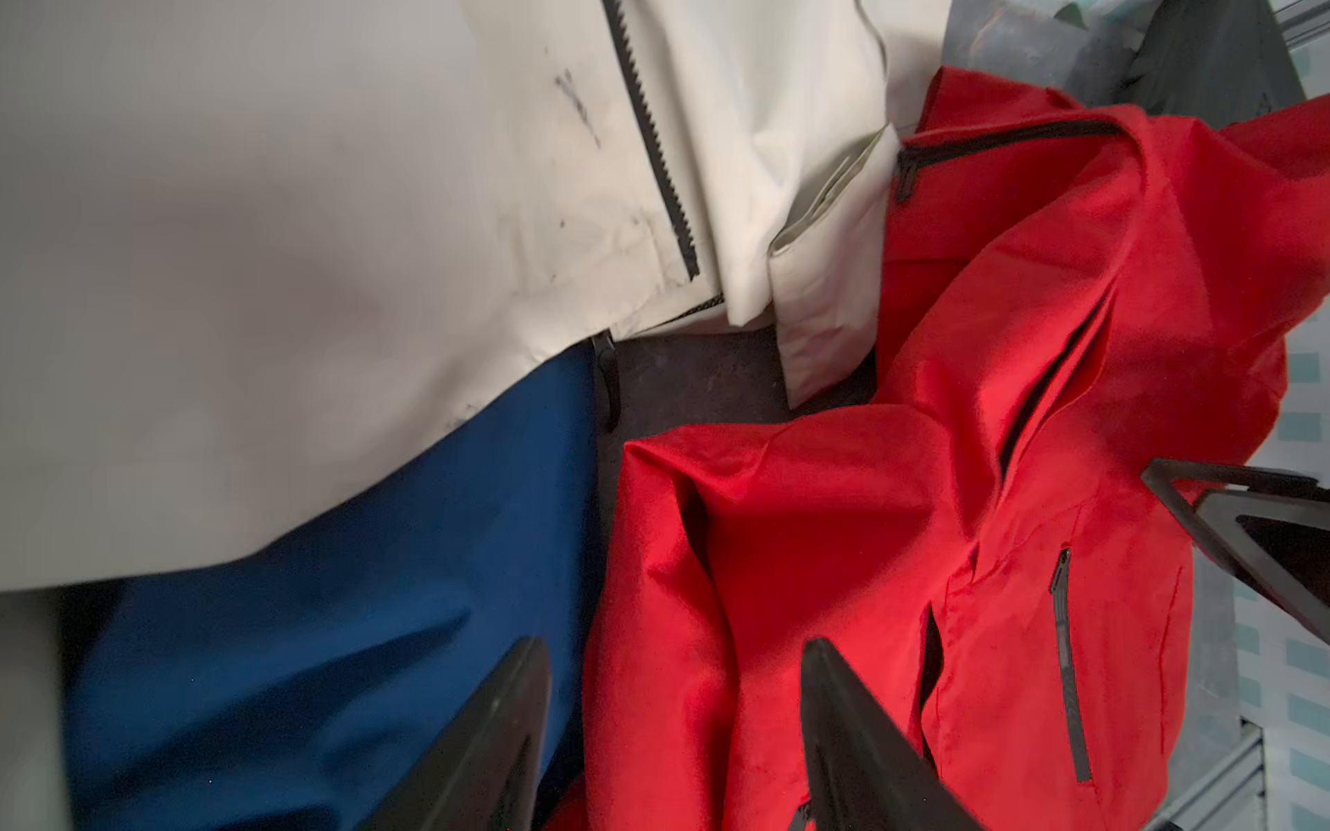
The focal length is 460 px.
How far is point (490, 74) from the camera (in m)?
0.15
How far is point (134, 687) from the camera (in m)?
0.09
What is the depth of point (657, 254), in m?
0.20
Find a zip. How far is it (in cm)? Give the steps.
Position in the image: (1064, 555)
Endpoints: (1058, 556), (1079, 782)
Span in pixels = sqrt((1079 - 1058)^2 + (782 - 556)^2) = 227 px
Physical span: about 16.4 cm
Distance = focal length * physical span / span in pixels = 460 * 16.4 / 227 = 33.2 cm
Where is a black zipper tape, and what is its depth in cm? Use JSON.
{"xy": [916, 157], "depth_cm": 25.1}
